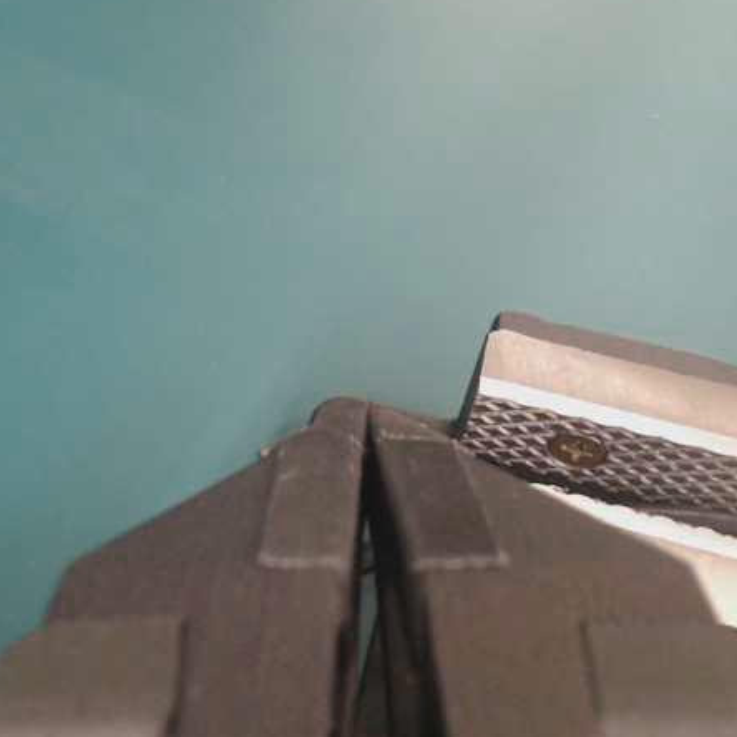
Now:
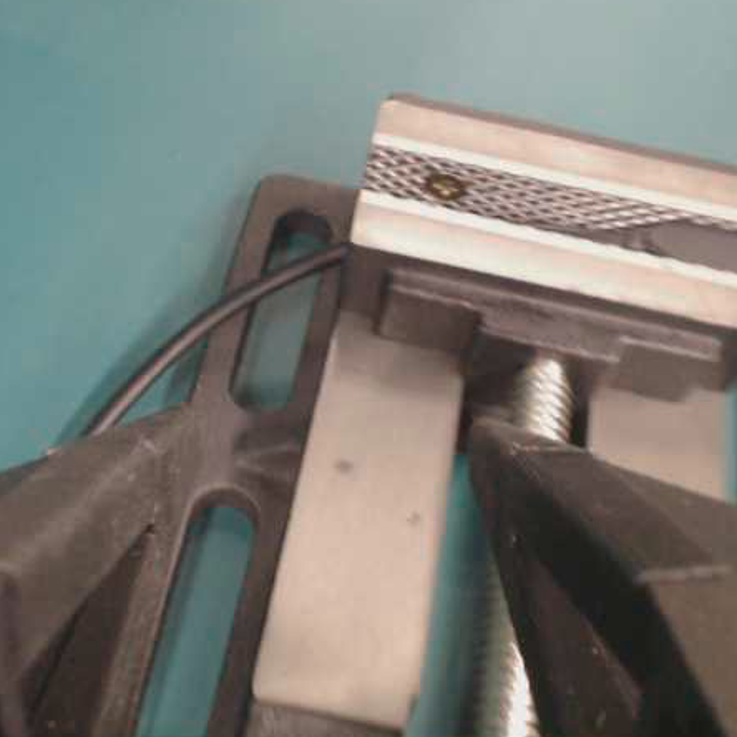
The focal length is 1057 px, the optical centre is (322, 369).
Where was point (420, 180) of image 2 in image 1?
[542, 440]
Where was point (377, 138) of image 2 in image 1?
[486, 386]
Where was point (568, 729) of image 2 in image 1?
on the gripper
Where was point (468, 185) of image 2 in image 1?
[610, 451]
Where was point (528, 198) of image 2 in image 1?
[695, 472]
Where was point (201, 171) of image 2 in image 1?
[244, 386]
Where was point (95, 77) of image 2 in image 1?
[117, 257]
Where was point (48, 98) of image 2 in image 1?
[57, 284]
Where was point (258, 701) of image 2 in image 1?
out of view
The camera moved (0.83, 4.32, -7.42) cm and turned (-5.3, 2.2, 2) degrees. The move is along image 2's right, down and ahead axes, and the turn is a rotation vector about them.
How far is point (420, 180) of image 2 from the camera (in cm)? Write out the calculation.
In image 1: (542, 440)
Lens distortion: small
Without the rotation = (542, 440) rotated by (5.3, -2.2, -2) degrees = (500, 335)
Disparity in y = 335 - 180 = 155 px
Pixels from centre = 335 - 369 = -34 px
Depth = (focal length * move down - pixels from centre * move ahead) / disparity = (1057 * 4.32 - (-34) * (-7.42)) / 155 = (4566.24 - 252.28) / 155 = 4313.96 / 155 = 27.8 cm
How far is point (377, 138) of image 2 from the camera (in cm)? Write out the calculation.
In image 1: (486, 386)
Lens distortion: small
Without the rotation = (486, 386) rotated by (5.3, -2.2, -2) degrees = (444, 283)
Disparity in y = 283 - 138 = 145 px
Pixels from centre = 283 - 369 = -86 px
Depth = (focal length * move down - pixels from centre * move ahead) / disparity = (1057 * 4.32 - (-86) * (-7.42)) / 145 = (4566.24 - 638.12) / 145 = 3928.12 / 145 = 27.1 cm
